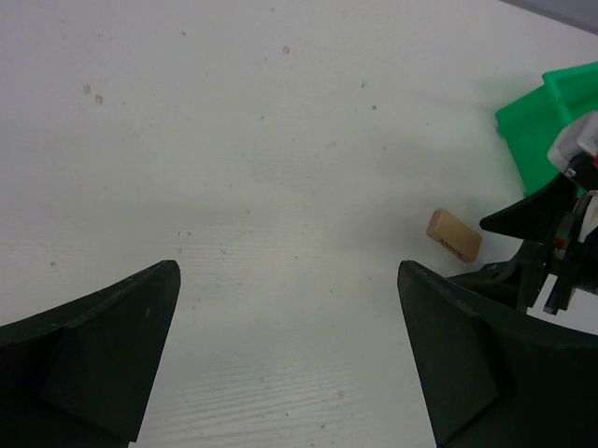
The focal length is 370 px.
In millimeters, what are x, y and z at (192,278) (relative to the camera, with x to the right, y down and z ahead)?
(-89, 41, 286)

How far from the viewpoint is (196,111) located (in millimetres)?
319

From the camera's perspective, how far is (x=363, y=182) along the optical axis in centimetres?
37.0

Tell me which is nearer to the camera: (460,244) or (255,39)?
(255,39)

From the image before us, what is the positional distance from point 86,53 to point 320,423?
359 mm

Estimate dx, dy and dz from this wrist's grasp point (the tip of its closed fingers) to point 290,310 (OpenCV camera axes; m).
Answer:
(-0.004, 0.047, 0.162)

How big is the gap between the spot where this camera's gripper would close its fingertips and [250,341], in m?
0.163

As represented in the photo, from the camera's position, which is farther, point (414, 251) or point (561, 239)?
point (414, 251)

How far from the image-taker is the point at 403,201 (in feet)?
1.260

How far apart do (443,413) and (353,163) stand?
0.953ft

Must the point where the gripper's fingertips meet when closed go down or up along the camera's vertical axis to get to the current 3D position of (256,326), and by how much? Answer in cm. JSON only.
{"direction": "down", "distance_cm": 5.6}

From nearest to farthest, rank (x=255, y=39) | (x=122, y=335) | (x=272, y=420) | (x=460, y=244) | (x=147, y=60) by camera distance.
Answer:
(x=122, y=335)
(x=272, y=420)
(x=147, y=60)
(x=255, y=39)
(x=460, y=244)

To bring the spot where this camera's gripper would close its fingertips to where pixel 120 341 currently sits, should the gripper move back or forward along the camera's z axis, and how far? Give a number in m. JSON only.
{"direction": "back", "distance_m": 0.047}

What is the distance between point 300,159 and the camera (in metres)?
0.347

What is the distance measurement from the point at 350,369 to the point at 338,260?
0.315 feet

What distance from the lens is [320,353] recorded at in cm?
31.2

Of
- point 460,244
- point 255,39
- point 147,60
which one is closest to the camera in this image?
point 147,60

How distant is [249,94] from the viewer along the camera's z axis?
1.122ft

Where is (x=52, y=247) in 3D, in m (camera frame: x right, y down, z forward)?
(-0.179, 0.015, 0.255)

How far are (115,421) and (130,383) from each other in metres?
0.011

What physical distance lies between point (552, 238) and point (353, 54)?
0.896 feet

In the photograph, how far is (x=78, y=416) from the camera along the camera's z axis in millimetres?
83

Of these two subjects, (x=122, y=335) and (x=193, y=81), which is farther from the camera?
(x=193, y=81)

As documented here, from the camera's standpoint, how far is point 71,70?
0.939ft

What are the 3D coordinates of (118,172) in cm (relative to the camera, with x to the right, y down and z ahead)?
(-14.6, -4.3, 28.3)

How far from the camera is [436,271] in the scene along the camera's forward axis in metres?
0.383

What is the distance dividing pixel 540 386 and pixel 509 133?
47.7cm
